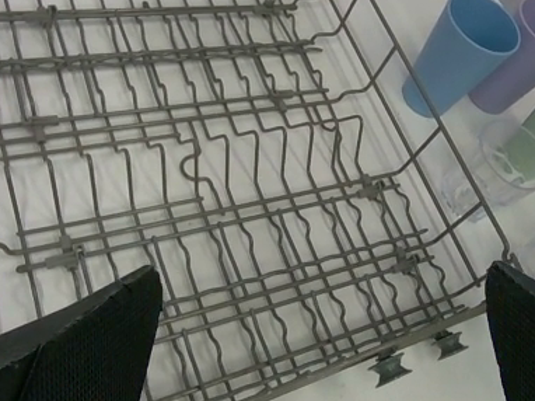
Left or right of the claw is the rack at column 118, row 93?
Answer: Left
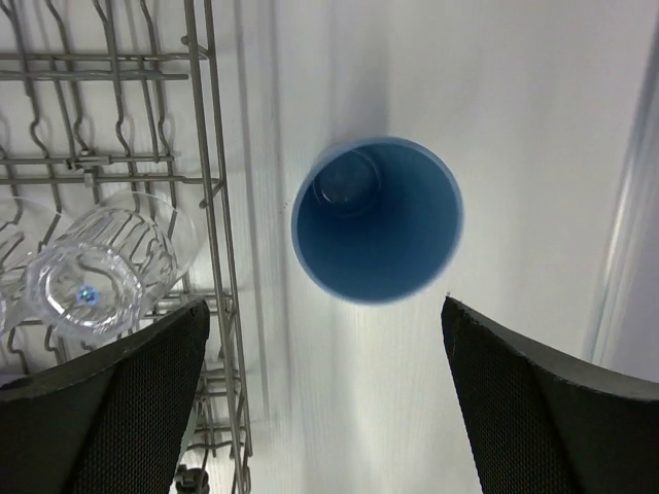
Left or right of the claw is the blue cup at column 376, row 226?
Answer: Right
